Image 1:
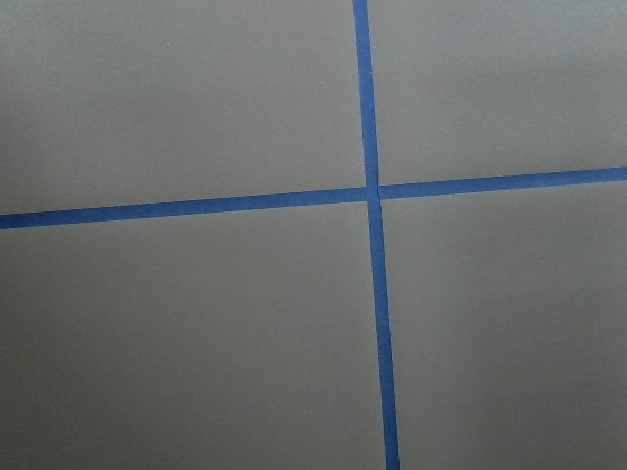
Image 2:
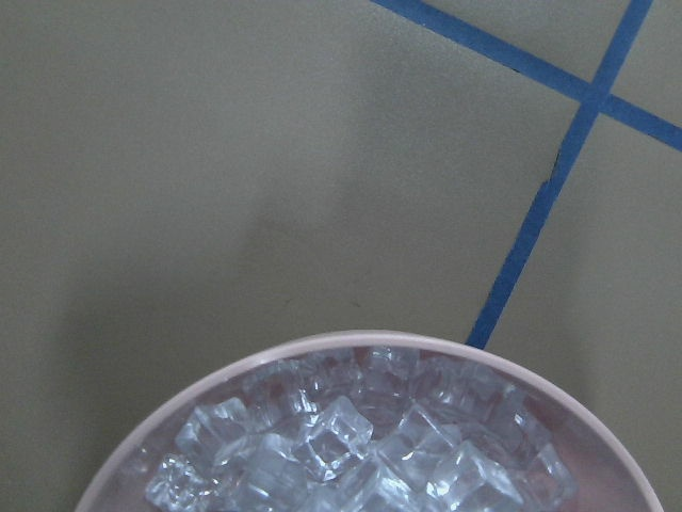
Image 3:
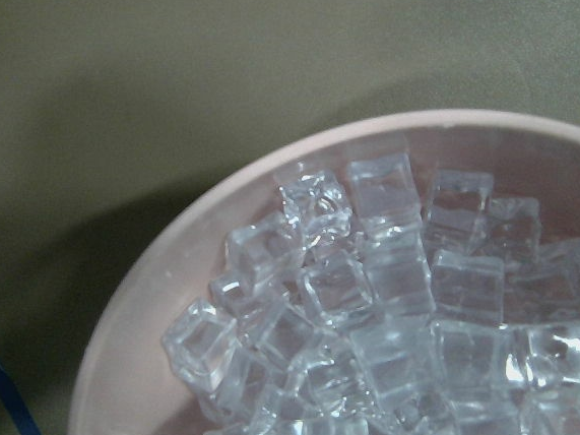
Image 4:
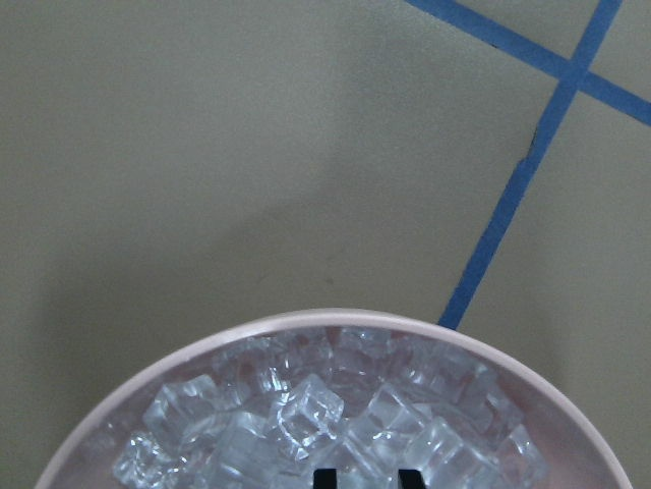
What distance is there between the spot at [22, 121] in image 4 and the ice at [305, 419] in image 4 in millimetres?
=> roughly 187 mm
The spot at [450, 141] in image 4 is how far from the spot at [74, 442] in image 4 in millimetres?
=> roughly 192 mm
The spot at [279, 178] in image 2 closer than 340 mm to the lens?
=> yes
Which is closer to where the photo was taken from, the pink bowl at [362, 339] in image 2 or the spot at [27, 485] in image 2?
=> the pink bowl at [362, 339] in image 2
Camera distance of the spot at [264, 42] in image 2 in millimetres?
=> roughly 232 mm
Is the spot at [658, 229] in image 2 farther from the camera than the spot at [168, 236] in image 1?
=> no
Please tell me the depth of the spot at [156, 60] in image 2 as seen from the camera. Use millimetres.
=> roughly 231 mm
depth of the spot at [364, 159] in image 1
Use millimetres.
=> roughly 368 mm
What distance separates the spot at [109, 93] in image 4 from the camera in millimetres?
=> roughly 219 mm
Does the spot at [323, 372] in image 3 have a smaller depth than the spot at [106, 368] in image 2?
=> yes
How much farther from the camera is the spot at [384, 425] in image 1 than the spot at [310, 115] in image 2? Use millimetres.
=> 143 mm
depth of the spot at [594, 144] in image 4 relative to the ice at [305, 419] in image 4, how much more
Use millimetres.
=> roughly 42 mm
